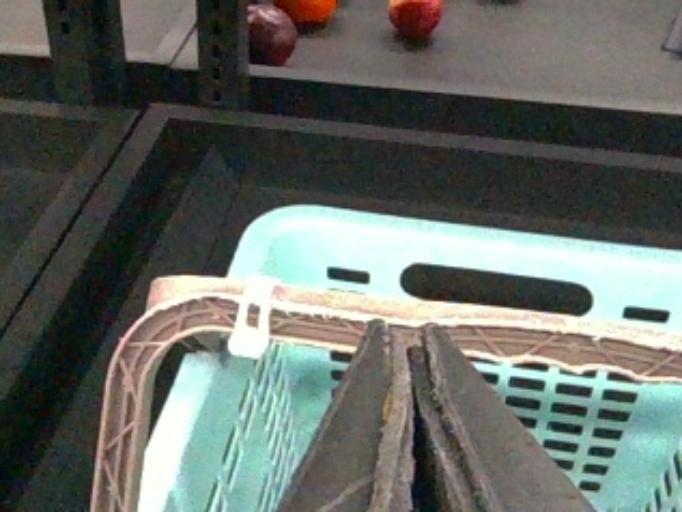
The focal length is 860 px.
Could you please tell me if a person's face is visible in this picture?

No, there isn't one.

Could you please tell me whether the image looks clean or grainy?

The image looks grainy, with visible noise in the darker areas.

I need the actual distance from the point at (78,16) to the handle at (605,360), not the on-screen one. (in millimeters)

about 695 millimetres

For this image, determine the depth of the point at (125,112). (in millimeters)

about 865 millimetres

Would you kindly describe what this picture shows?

A dark gripper points into a light turquoise plastic basket with a pinkish-brown bar across it, with some round, fruit-like items on a grey surface behind.

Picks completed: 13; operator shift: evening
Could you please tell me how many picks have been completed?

13 picks have been completed.

